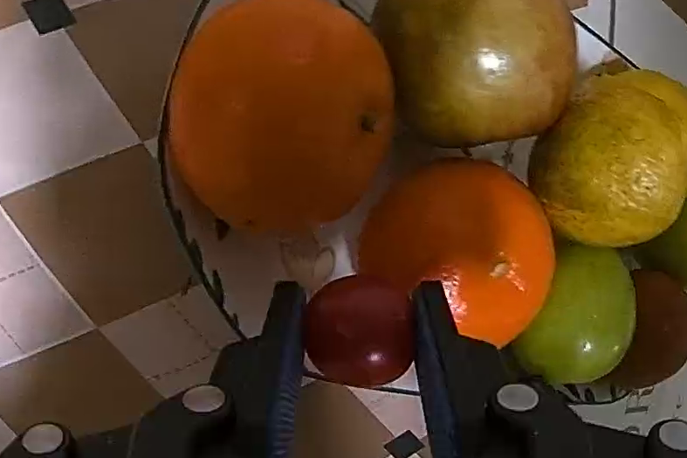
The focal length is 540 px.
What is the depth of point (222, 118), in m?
0.11
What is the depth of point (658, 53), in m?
0.29
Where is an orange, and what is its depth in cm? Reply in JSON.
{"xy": [460, 250], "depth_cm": 14.2}
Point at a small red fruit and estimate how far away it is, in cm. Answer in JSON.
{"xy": [357, 330], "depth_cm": 10.8}
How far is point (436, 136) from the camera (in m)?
0.16
